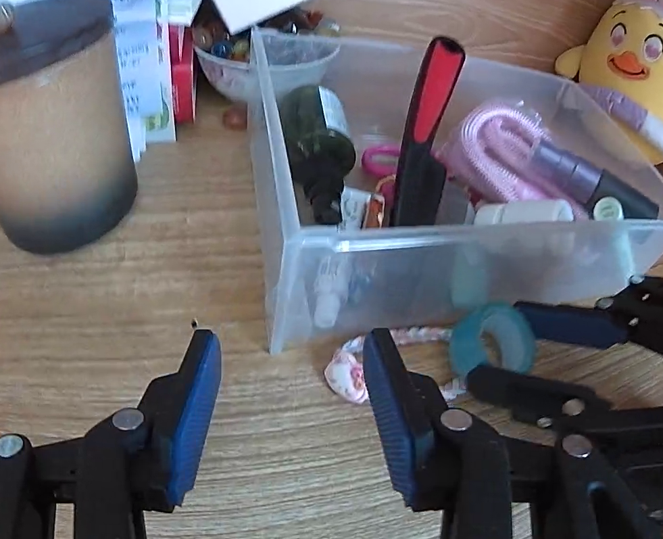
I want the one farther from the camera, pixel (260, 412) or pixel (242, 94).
Pixel (242, 94), by depth.
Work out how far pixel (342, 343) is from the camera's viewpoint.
Close to 18.9 cm.
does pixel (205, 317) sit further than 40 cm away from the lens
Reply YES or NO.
NO
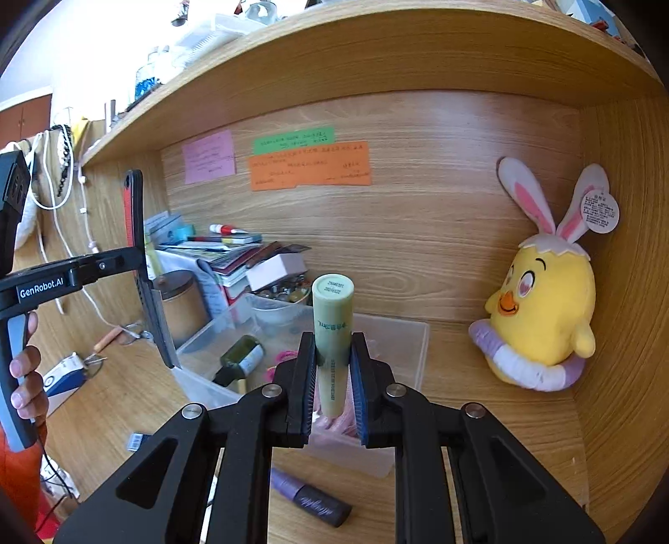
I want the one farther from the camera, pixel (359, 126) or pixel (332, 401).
Pixel (359, 126), by depth.
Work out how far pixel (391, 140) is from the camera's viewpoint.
Close to 30.6 cm.
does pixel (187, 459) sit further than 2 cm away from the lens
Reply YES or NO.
YES
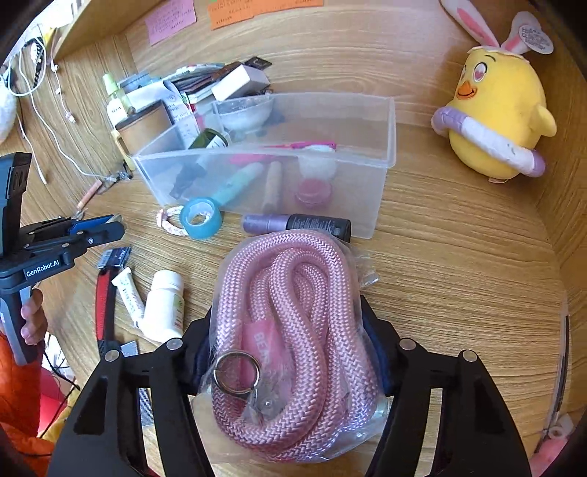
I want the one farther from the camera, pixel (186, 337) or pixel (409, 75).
Pixel (409, 75), by depth.
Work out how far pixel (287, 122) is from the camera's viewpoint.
Close to 27.4 cm.
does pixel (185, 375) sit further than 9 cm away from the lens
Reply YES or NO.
NO
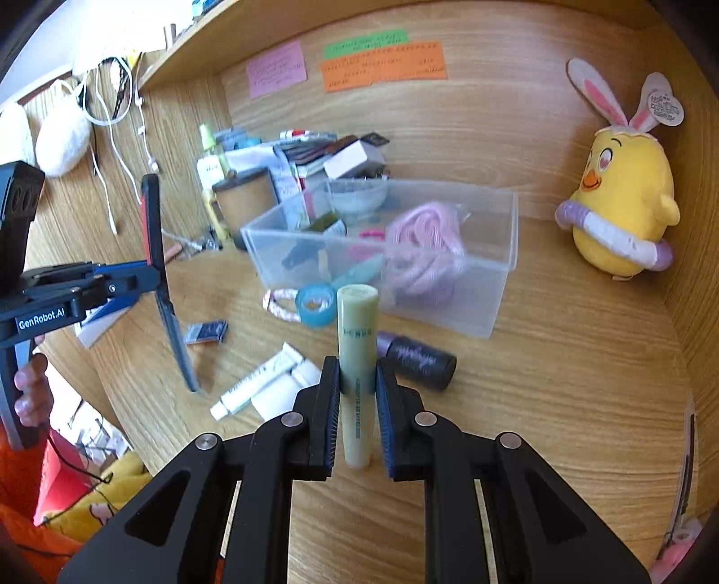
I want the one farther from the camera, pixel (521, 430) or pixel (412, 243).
Pixel (412, 243), by depth.
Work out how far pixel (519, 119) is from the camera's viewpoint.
Close to 27.4 cm.
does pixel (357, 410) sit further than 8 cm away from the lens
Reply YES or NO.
YES
